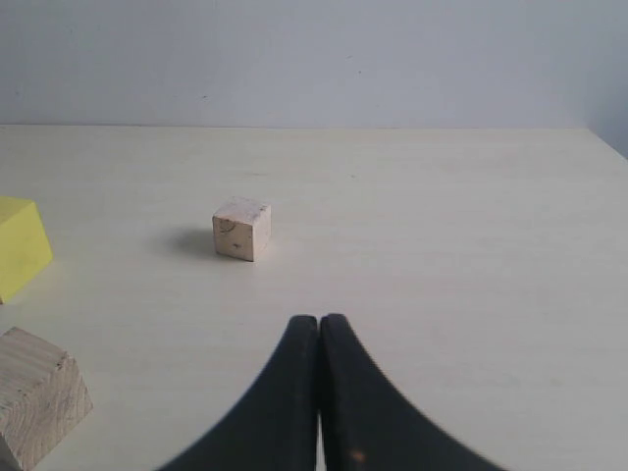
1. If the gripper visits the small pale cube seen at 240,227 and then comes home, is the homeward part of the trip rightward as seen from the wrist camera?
yes
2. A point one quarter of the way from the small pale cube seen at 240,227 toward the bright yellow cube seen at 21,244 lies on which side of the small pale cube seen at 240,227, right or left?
left
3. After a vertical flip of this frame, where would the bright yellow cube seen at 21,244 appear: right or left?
left
